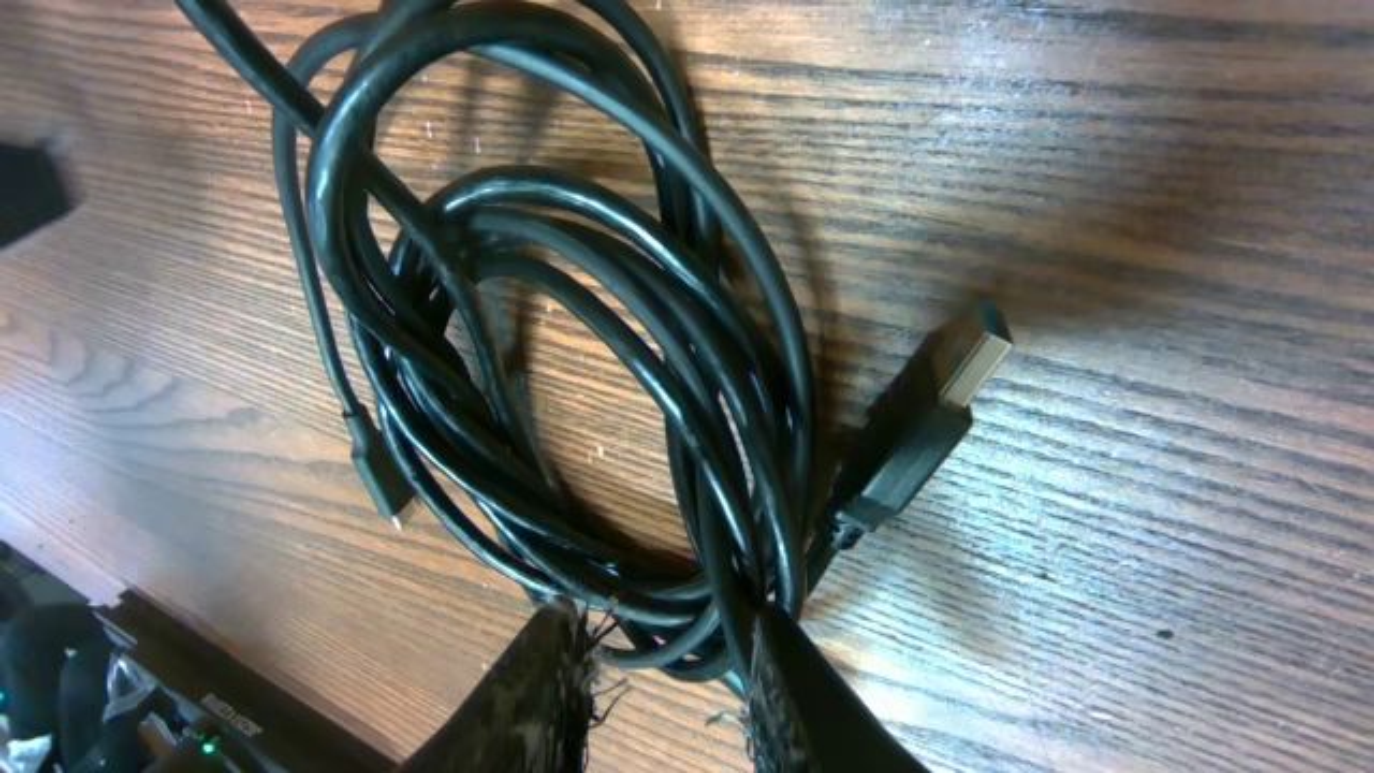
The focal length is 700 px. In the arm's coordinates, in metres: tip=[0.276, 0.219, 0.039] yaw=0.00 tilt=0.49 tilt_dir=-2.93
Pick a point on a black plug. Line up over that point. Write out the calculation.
Black plug: pixel (917, 426)
Going straight down, the gripper lands at: (747, 535)
Gap right in the picture ~ 0.021 m
Gap up in the picture ~ 0.020 m
Picture right, in the arm's axes = (cos(yaw), sin(yaw)) = (cos(0.00), sin(0.00)) = (1.000, 0.000)
Picture up, in the arm's axes = (-sin(yaw), cos(yaw)) = (0.000, 1.000)
Move = gap right * picture right + gap up * picture up = 0.021 * (1.000, 0.000) + 0.020 * (0.000, 1.000) = (0.021, 0.020) m
Target = tip + move = (0.276, 0.219) + (0.021, 0.020) = (0.297, 0.239) m
Distance to move = sqrt(0.021**2 + 0.020**2) = 0.029 m
Lined up before moving (within 0.02 m)? 0.029 >= 0.02, so no
